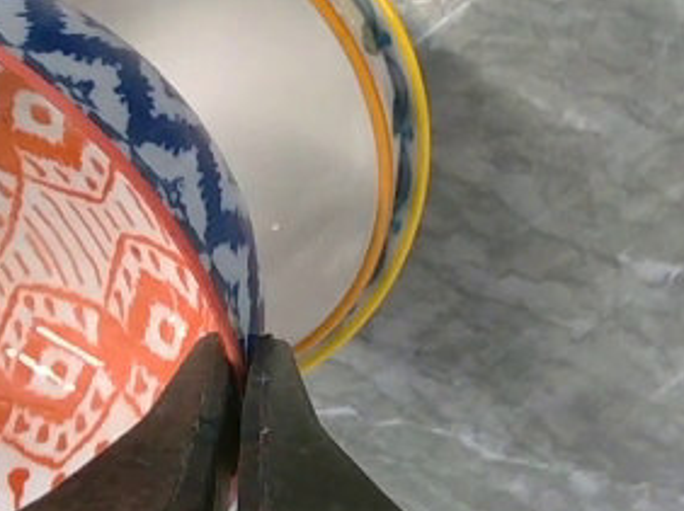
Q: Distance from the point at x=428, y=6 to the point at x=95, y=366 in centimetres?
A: I'd say 15.8 cm.
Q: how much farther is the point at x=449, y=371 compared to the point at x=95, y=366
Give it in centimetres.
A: By about 11.3 cm.
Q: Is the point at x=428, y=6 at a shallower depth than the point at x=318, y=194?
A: No
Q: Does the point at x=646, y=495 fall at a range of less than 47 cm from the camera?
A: Yes
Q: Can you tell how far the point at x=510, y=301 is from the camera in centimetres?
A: About 28.9 cm.
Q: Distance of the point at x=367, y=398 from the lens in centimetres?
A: The camera is 30.2 cm from the point at x=367, y=398.
